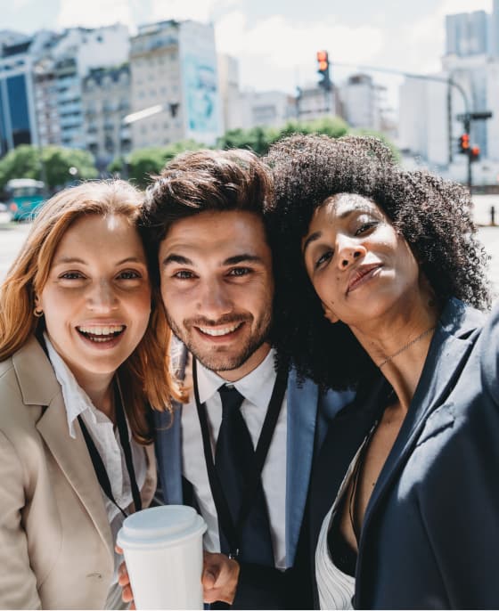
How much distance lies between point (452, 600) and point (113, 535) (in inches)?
54.8

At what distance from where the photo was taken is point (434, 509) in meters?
1.67

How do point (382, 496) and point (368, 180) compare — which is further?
point (368, 180)

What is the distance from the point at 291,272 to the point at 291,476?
87cm

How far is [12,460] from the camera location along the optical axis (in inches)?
84.8

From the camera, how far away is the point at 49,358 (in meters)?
2.63

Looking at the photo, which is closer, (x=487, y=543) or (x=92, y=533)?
(x=487, y=543)

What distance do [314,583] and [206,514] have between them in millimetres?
620

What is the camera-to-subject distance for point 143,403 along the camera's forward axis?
2953 mm

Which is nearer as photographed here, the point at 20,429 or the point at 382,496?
the point at 382,496

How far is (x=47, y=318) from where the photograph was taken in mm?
2596

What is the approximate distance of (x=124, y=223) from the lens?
274cm

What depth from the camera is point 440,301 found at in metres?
2.35

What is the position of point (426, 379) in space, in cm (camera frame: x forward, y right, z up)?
(191, 55, -23)

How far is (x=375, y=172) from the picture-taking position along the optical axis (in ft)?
8.48

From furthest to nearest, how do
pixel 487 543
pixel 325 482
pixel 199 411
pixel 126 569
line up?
pixel 199 411
pixel 325 482
pixel 126 569
pixel 487 543

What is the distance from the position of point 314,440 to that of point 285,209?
100 cm

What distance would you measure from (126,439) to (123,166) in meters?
22.1

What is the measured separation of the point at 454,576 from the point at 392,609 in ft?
0.75

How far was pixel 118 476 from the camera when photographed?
263cm

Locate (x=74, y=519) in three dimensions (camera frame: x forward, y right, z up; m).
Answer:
(2.29, -0.65, -0.80)

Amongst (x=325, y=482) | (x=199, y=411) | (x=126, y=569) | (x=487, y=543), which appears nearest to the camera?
(x=487, y=543)

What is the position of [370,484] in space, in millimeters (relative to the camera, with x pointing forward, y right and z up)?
(2211, 433, -641)
